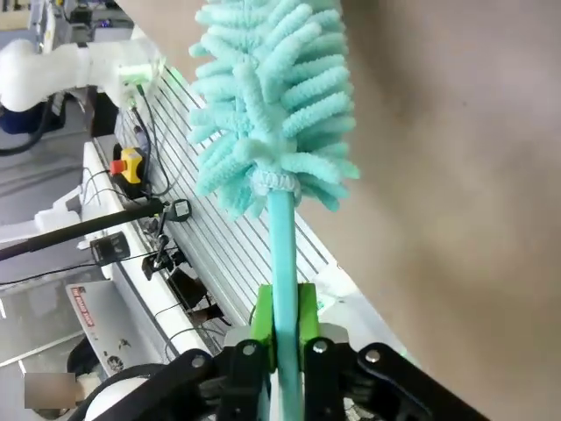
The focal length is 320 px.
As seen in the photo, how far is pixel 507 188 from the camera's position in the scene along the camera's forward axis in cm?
18.0

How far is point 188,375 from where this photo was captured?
8.4 centimetres

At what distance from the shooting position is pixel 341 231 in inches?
11.31

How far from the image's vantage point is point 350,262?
0.288 m

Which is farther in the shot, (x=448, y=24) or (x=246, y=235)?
(x=246, y=235)

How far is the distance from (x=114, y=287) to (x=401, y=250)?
0.988 m

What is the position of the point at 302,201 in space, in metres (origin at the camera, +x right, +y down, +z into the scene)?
(0.021, -0.015, 0.309)

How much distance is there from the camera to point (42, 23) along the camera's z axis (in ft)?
5.186

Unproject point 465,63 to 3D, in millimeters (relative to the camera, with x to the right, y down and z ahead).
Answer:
(128, -107, 176)

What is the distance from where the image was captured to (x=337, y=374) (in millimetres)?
84

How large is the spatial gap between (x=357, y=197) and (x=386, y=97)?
3.47 inches

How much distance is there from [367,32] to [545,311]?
0.258 meters

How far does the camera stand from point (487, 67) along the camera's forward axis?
0.166 metres

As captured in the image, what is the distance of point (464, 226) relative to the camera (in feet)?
0.684

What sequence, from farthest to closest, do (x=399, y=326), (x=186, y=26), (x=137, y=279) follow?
(x=137, y=279) → (x=186, y=26) → (x=399, y=326)

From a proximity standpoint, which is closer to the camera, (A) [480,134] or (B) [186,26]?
(A) [480,134]

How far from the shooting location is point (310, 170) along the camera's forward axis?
114 millimetres

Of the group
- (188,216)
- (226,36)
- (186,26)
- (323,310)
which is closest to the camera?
(226,36)

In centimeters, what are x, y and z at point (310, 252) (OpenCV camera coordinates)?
(4.7, 5.5, 49.7)

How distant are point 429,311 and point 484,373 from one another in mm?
81

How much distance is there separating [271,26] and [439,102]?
0.480 ft

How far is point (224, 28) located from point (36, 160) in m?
4.414
